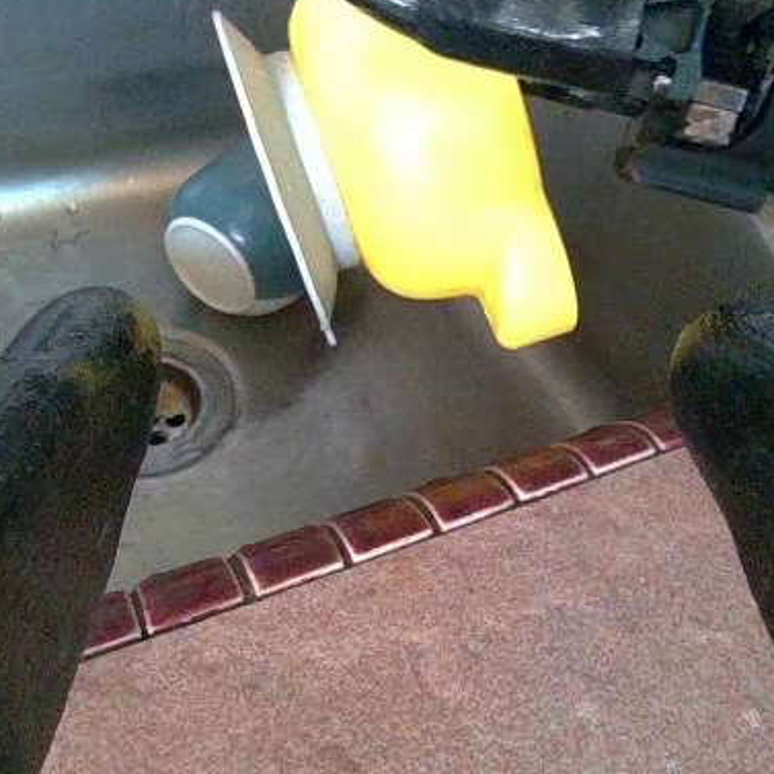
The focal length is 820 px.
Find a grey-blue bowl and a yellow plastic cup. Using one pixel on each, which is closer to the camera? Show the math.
Grey-blue bowl: at (226, 230), depth ≈ 38.1 cm
Yellow plastic cup: at (415, 159), depth ≈ 20.7 cm
Comparison: 20.7 < 38.1
Closer to the camera: yellow plastic cup
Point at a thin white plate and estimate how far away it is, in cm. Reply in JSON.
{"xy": [274, 179], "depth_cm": 21.2}
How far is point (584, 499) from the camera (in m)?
0.18
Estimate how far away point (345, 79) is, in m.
0.21
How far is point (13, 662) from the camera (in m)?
0.07
